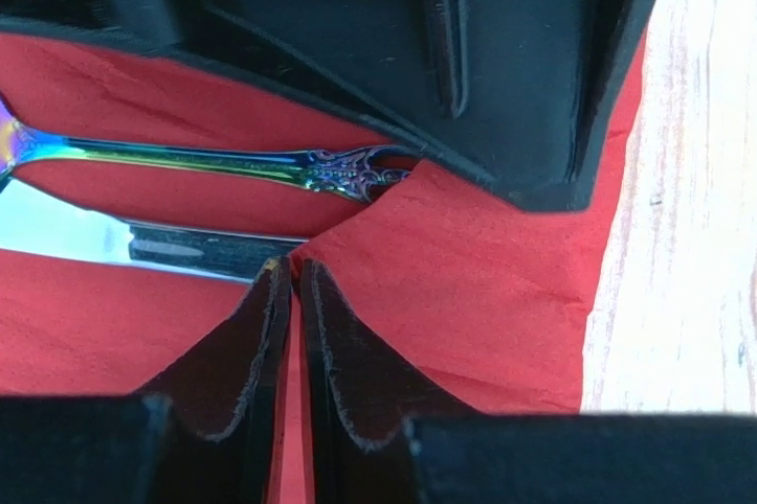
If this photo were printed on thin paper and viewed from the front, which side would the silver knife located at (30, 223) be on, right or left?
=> left
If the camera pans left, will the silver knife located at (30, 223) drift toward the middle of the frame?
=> yes
